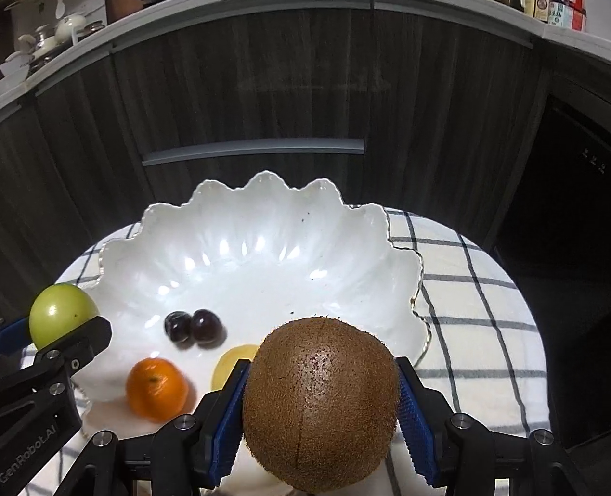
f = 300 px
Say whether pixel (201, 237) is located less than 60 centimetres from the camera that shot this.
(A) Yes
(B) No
(A)
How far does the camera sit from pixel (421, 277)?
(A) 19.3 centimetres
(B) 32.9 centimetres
(A)
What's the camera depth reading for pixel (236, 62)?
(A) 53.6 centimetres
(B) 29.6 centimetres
(A)
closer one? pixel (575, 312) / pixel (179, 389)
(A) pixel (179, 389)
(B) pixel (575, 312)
(A)
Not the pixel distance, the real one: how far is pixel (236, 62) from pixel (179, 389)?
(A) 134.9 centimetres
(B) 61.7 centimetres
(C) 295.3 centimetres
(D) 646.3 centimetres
(B)
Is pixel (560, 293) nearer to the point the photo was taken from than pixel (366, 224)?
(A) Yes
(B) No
(B)
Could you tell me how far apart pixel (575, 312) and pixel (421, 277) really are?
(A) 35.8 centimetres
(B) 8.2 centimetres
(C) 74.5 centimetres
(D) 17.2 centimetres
(C)
